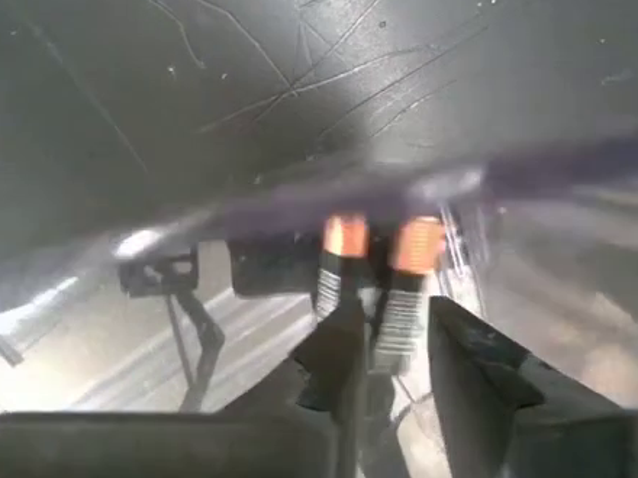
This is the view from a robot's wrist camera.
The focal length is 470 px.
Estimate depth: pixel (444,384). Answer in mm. about 97 mm
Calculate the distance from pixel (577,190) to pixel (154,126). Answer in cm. about 12.2 cm
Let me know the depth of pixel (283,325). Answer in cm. about 14.3 cm
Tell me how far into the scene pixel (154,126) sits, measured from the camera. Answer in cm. about 12.1 cm
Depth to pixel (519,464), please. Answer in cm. about 6.3 cm
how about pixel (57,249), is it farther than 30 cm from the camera no
